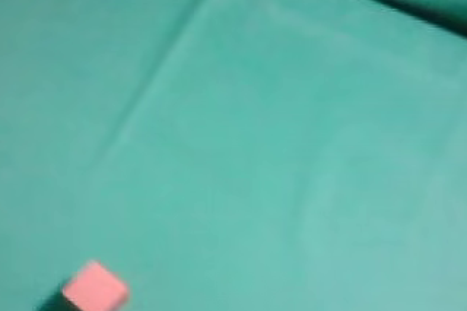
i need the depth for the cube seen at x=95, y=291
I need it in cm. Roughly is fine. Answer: 45
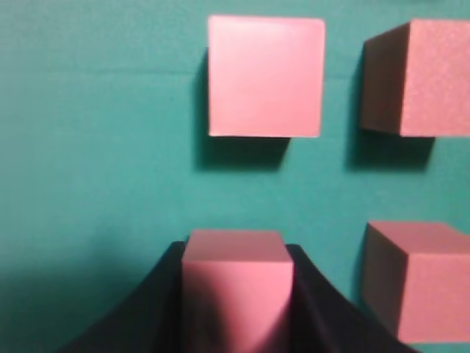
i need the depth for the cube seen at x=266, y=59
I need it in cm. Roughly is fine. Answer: 10
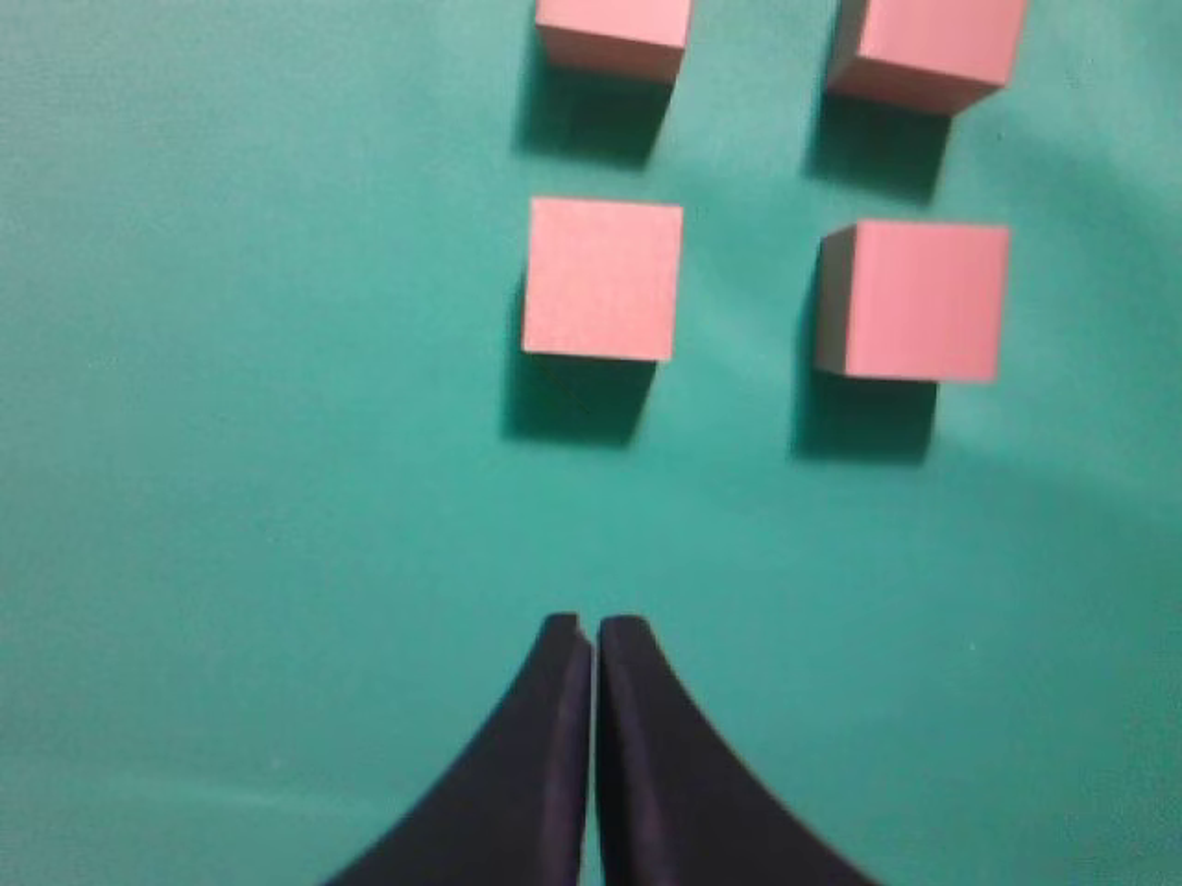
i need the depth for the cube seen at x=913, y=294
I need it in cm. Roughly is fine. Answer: 18
